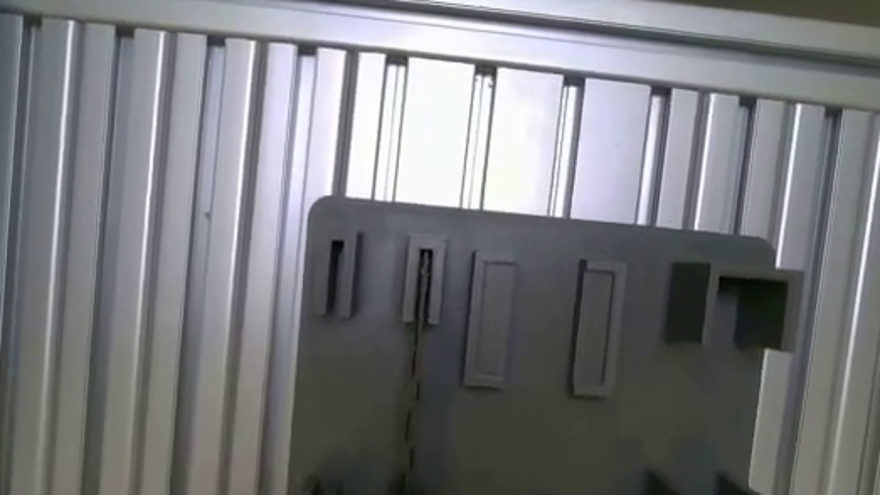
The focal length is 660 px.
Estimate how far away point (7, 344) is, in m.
0.294
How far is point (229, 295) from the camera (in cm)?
29.6
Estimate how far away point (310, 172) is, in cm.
29.4
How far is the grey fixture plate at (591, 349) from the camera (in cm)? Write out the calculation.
True size ~ 20.6 cm
Edges: (293, 430), (747, 473)
Size in pixels = sqrt((747 - 293)**2 + (473 - 430)**2) = 456 px
Depth = focal length * true size / size in pixels = 660 * 20.6 / 456 = 29.8 cm
